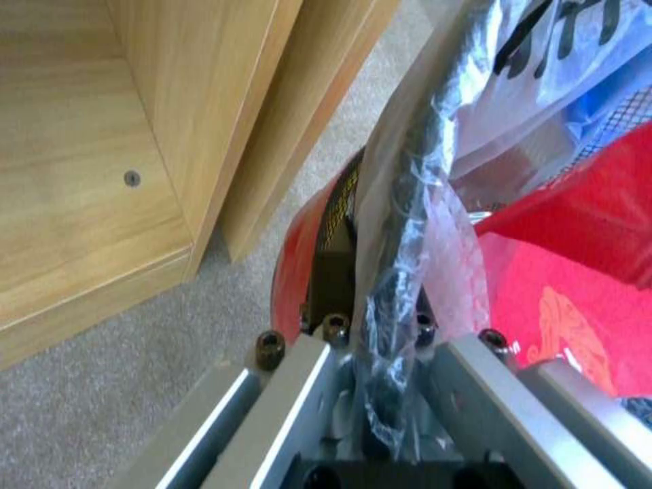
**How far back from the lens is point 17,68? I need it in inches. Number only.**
11.9

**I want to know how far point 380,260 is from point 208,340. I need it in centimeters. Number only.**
35.7

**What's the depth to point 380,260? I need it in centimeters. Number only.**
9.1

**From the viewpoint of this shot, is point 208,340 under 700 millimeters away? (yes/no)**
Yes

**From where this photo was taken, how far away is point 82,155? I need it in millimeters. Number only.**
307

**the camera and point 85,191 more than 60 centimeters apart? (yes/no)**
No

